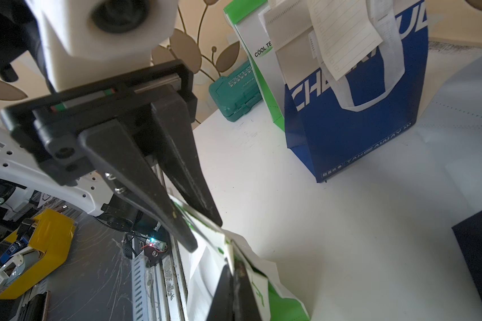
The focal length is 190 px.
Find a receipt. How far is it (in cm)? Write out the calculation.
Pixel: (347, 36)
Endpoints: (317, 41), (369, 20)
Span in the image = √((369 − 317)² + (41 − 20)²) = 56 px
Real span ≈ 6.9 cm
Depth = focal length × real span / span in the image = 190 × 6.9 / 56 = 23.4 cm
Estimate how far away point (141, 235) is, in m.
0.468
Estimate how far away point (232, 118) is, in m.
0.574
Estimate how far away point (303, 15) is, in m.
0.212
